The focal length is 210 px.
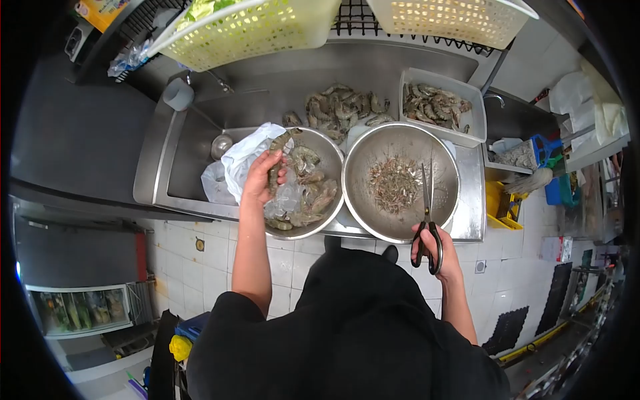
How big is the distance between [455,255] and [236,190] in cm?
59.4

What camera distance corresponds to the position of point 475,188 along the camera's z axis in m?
0.595

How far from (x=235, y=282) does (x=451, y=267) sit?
1.511ft

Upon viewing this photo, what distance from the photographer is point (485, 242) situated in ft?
3.999

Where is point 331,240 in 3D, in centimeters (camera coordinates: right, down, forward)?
(6.3, 35.4, 150.2)

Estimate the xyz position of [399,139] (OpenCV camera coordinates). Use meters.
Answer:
(0.234, -0.166, 0.586)

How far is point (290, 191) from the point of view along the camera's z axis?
2.052 feet

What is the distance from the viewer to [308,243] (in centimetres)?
152.1

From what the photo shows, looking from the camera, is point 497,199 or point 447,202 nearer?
point 447,202

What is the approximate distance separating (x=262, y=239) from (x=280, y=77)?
0.682m

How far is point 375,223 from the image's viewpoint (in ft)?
1.868

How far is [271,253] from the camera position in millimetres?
1566

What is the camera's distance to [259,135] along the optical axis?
1.836 ft

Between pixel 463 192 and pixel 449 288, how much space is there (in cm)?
41.8

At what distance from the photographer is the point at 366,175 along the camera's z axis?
63.2 centimetres

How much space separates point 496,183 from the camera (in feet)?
3.440

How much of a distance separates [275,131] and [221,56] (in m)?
0.321

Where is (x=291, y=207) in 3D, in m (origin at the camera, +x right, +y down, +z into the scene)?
(-0.097, 0.044, 0.619)

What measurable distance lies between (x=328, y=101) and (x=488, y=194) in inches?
47.02
